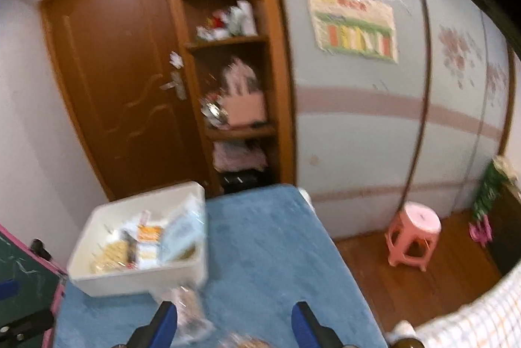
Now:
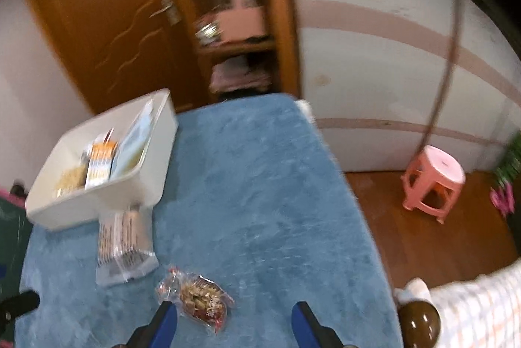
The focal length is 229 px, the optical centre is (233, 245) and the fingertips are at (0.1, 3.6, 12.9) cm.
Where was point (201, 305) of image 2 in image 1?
out of view
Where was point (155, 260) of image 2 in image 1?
[212, 327]
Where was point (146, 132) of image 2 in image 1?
[199, 228]
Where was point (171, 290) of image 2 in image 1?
[229, 347]
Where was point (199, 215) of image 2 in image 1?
[240, 292]
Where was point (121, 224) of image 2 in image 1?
[180, 299]
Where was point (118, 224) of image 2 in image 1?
[177, 298]
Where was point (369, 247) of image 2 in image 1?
[364, 305]
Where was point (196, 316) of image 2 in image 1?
out of view
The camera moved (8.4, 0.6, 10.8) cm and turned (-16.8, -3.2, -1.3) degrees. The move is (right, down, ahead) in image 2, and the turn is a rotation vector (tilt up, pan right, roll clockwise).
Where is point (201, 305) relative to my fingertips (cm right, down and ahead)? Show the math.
In image 1: out of view, so can't triangulate
Estimated depth ~ 23.0 cm
Right of the camera ~ -3.3 cm
Down from the camera ~ 6.3 cm
Offset = (right, down, depth) - fingertips = (-3.3, 6.3, 23.0) - (0.1, 3.6, 12.9) = (-3.4, 2.7, 10.1) cm
Between the fingers? no
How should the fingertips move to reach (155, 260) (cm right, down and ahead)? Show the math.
In image 1: (212, 327)
Lens distortion: small
With the camera's turn undone = (212, 327) rotated by (16.8, 3.2, 1.3) degrees = (225, 256)
Shift in x = 225 - 155 = 70 px
Pixels from centre = 225 - 233 = -8 px
Depth = (focal length * move right - pixels from centre * move ahead) / shift = (229 * 8.4 - (-8) * 10.8) / 70 = (1923.6 - (-86.4)) / 70 = 2010 / 70 = 28.7 cm
Right of the camera ~ -10.2 cm
Down from the camera ~ 2.0 cm
Offset = (right, down, depth) - fingertips = (-10.2, 2.0, 28.7) - (0.1, 3.6, 12.9) = (-10.3, -1.6, 15.8) cm
Between the fingers? no
